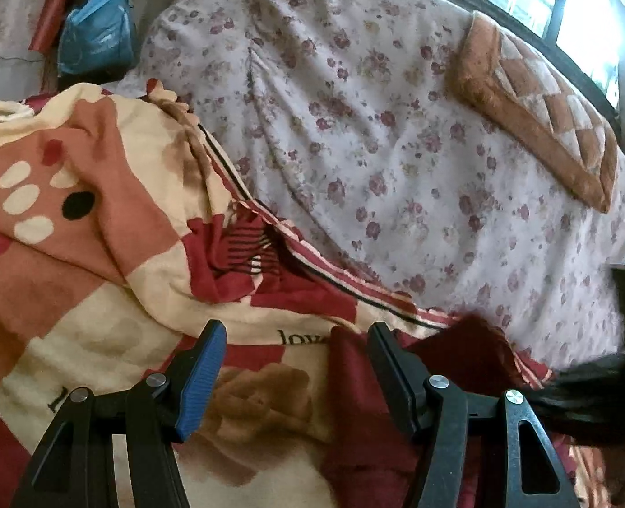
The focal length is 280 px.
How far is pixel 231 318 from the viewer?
25.6cm

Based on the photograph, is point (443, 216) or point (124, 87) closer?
point (443, 216)

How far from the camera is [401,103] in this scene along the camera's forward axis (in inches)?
13.83

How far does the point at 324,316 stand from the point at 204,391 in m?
0.221

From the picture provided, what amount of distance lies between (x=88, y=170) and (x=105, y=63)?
1.871 ft

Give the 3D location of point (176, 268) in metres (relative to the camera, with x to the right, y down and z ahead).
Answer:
(-0.118, 0.012, 0.222)

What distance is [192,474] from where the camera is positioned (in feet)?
0.410

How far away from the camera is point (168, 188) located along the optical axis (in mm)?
255

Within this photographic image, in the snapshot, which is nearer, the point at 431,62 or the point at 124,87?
the point at 431,62

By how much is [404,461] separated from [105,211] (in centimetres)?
29.6

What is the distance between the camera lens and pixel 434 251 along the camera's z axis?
352 mm

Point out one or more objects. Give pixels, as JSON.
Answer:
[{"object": "bright window", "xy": [588, 24]}, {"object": "blue bag", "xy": [94, 37]}]

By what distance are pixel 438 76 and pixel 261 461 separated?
49.7 centimetres

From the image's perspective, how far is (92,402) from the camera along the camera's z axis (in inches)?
2.19

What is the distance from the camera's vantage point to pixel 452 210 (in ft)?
1.157

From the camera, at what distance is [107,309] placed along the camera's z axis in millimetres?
170

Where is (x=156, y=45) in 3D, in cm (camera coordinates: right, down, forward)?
(-29.3, -41.1, 36.3)

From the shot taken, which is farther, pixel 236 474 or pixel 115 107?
pixel 115 107
